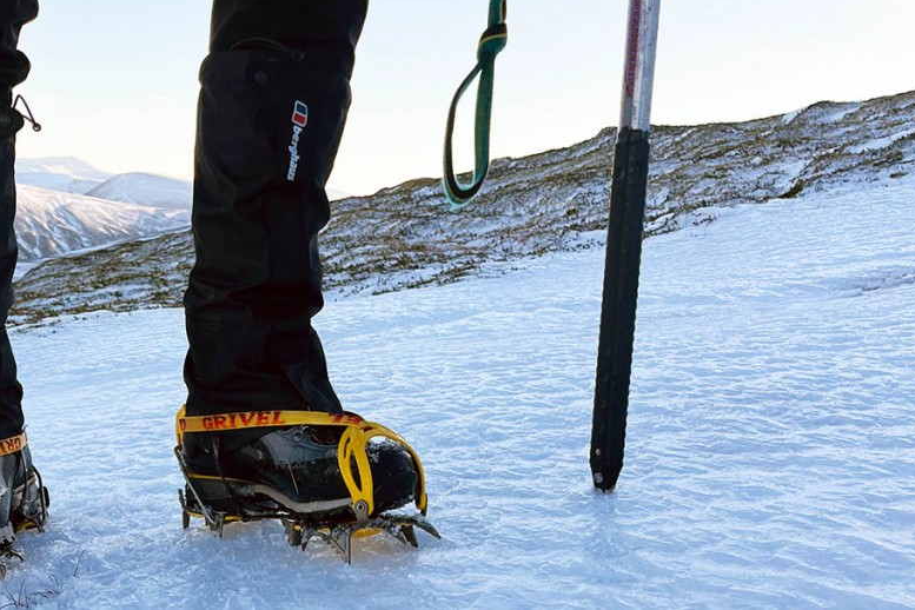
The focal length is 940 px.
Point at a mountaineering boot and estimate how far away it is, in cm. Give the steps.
Pixel: (302, 475)
Edge pixels: (179, 458), (425, 495)
Apparent size = √((425 - 179)² + (495 - 458)²) = 249 px
True size ≈ 22.1 cm
Distance from the camera = focal length · true size / apparent size = 940 · 22.1 / 249 = 83.4 cm
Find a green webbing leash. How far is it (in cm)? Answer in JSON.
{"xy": [492, 37], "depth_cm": 90.9}
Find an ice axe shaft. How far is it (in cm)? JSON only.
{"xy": [632, 184], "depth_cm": 86.9}
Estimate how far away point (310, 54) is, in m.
0.874
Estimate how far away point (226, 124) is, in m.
0.864
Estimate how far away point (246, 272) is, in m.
0.863
